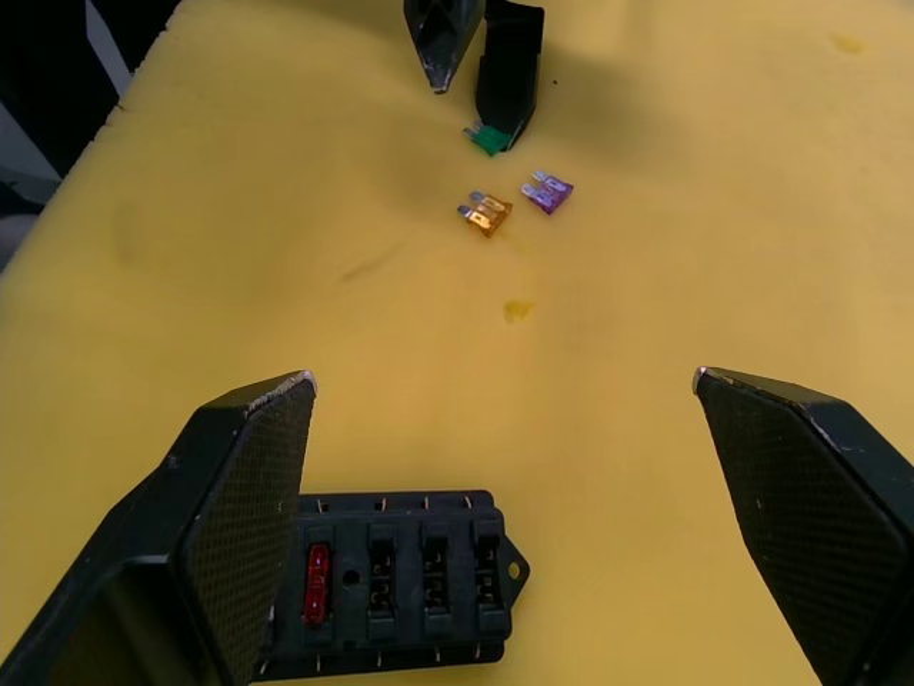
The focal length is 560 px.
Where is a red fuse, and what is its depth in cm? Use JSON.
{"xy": [316, 583], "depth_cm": 14.2}
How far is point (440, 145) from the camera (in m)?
0.244
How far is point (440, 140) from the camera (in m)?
0.245
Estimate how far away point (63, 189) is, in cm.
21.0
